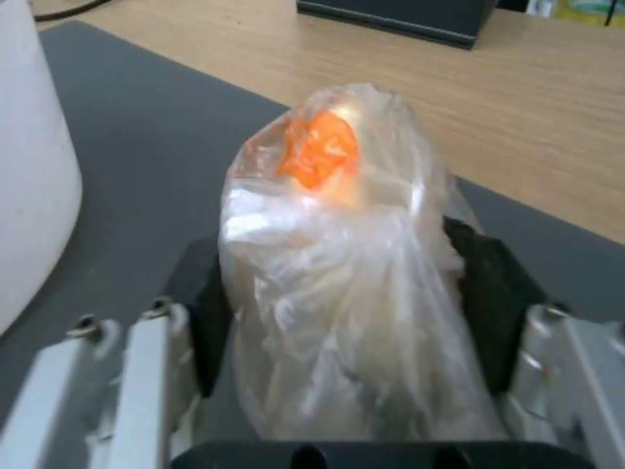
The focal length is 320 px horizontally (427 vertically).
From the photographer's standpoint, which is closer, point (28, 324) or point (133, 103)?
point (28, 324)

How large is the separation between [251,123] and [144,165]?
0.238 ft

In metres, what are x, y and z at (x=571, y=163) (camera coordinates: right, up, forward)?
(0.149, 0.031, 0.185)

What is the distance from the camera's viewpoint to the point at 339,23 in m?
0.33

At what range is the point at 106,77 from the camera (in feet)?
0.92

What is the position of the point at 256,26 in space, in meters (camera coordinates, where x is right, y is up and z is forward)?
(-0.065, 0.169, 0.342)

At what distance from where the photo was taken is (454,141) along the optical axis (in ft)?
0.66

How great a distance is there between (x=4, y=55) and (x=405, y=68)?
250 millimetres

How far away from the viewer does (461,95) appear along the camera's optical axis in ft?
0.78

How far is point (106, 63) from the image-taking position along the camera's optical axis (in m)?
0.30

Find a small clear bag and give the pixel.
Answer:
[338,262]

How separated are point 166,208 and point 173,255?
30mm

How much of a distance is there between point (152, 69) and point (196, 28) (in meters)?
0.09

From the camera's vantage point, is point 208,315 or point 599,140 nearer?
point 208,315

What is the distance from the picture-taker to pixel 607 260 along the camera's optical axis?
0.464 ft

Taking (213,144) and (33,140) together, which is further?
(213,144)

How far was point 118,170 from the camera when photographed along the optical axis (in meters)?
0.20

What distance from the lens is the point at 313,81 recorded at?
0.26 metres
